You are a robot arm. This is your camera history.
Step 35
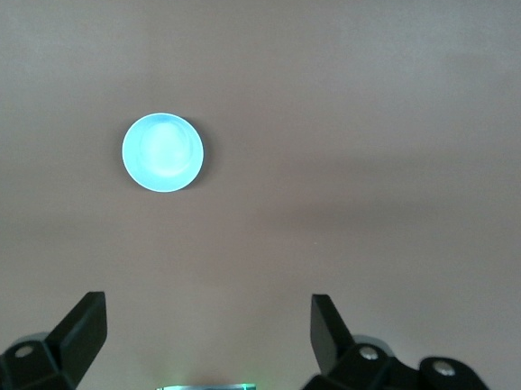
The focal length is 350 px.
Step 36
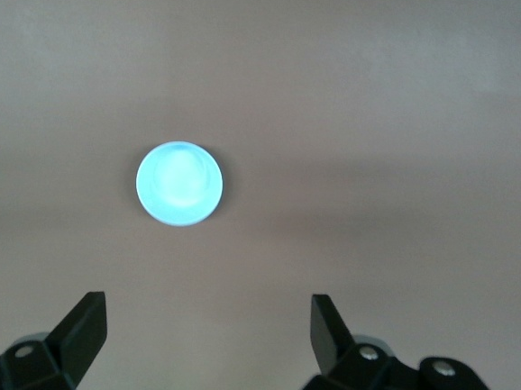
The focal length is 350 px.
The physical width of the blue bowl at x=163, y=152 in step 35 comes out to 12 centimetres.
